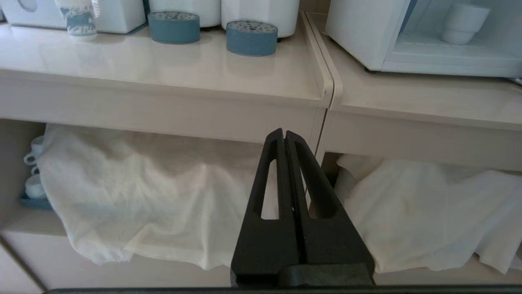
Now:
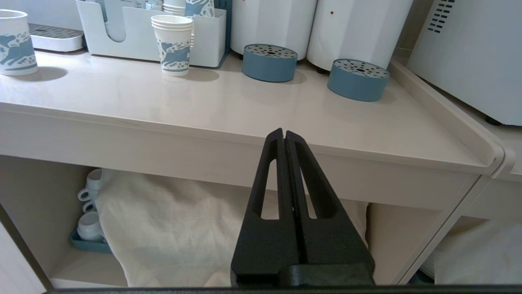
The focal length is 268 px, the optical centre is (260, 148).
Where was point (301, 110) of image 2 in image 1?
[181, 62]
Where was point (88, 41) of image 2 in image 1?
[5, 12]
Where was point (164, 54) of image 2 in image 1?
[65, 20]
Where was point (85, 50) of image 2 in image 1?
[5, 21]
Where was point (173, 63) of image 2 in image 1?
[75, 27]
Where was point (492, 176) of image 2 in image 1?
[329, 108]
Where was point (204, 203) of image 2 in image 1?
[130, 160]
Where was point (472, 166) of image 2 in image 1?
[309, 99]
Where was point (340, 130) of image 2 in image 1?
[205, 76]
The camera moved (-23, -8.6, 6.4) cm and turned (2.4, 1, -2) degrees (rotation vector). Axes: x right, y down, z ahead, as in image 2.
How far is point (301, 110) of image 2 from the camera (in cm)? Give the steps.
Same point in image 1: (181, 62)
Lens distortion: small
Without the rotation = (181, 62) rotated by (-2.4, -1, 2) degrees = (180, 71)
Shift in x = 180 - 301 = -121 px
Pixels from centre = 180 - 260 = -80 px
Depth = (focal length · move right - pixels from centre · move ahead) / shift = (268 · (-23) - (-80) · 6.4) / (-121) = (-6164 - (-512)) / (-121) = -5652 / (-121) = 46.7 cm
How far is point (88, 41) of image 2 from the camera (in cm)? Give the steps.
Same point in image 1: (5, 12)
Lens distortion: small
Without the rotation = (5, 12) rotated by (-2.4, -1, 2) degrees = (6, 15)
Shift in x = 6 - 88 = -82 px
Pixels from centre = 6 - 260 = -254 px
Depth = (focal length · move right - pixels from centre · move ahead) / shift = (268 · (-23) - (-254) · 6.4) / (-82) = (-6164 - (-1625.6)) / (-82) = -4538.4 / (-82) = 55.3 cm
